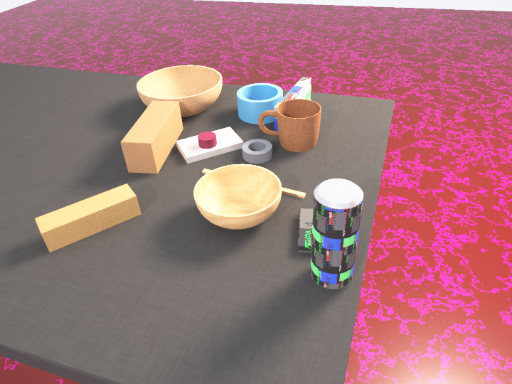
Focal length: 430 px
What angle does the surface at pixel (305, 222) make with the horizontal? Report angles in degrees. Around 0 degrees.
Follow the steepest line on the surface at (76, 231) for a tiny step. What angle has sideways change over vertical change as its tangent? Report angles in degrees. Around 0 degrees.
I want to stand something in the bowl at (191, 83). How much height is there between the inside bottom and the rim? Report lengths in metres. Around 0.056 m.
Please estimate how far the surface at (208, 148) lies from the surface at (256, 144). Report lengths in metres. Around 0.088 m.
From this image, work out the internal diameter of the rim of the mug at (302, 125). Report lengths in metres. Around 0.076 m.
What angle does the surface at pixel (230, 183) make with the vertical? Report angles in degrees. Around 35 degrees.
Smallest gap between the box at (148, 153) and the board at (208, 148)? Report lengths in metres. Around 0.006 m.
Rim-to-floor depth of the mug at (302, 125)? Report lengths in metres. Around 0.066 m.
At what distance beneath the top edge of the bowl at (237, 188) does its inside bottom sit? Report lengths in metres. Around 0.046 m.
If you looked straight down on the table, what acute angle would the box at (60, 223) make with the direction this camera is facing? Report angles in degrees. Around 58 degrees.
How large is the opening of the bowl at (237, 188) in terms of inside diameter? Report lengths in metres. Around 0.121 m.
